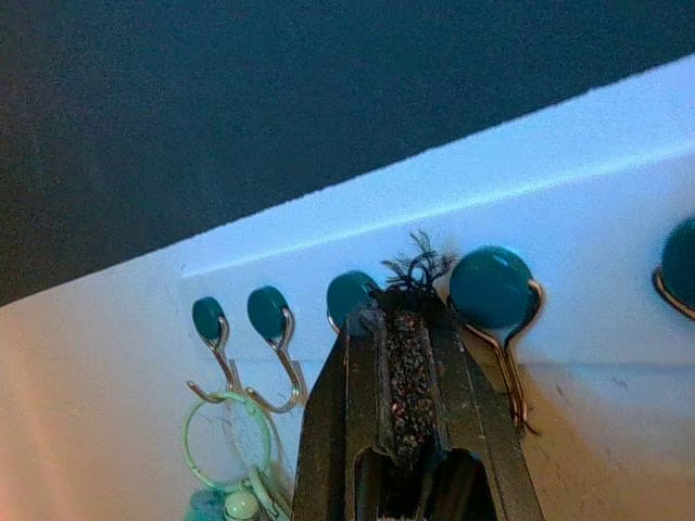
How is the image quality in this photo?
The photo is grainy and a little soft, with a strong blue tint over much of it.
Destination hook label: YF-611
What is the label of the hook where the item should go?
The destination hook's label is YF-611.
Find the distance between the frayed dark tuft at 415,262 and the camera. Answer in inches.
about 4.5 inches
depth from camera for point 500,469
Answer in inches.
about 2.5 inches
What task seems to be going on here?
The gripper seems to be working at a row of hooks, perhaps to hang something up or take it down.
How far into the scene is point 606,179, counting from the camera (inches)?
about 3.4 inches
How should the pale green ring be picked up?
Grip its rim gently and lift it clear of the hook.
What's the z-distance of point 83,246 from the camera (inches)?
about 10.5 inches
